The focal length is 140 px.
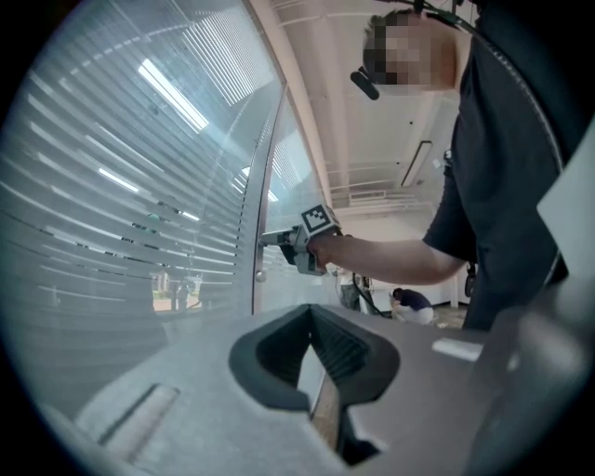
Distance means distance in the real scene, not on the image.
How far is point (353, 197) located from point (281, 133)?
322.2 centimetres

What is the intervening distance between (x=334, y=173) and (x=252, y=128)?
11.136ft

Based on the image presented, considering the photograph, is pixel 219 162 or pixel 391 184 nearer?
pixel 219 162

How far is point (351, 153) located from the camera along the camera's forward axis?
2.709 m

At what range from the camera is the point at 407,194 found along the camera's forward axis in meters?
3.201

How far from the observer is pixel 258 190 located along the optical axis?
430 mm

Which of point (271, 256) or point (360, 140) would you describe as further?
point (360, 140)

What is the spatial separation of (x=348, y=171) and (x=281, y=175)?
3.202m

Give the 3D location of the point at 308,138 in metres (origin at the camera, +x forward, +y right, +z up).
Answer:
(1.290, 0.081, 1.008)

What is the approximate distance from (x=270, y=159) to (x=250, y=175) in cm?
13.3

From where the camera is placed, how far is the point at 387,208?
11.024 ft

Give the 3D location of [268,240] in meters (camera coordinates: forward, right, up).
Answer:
(0.365, -0.085, -0.012)

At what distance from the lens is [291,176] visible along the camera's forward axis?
754 mm

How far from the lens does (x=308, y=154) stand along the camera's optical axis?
136.1 centimetres

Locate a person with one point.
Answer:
(408,301)

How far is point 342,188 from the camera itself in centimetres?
377.3

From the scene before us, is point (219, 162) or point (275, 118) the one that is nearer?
point (219, 162)

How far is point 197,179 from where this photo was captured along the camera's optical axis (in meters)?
0.229
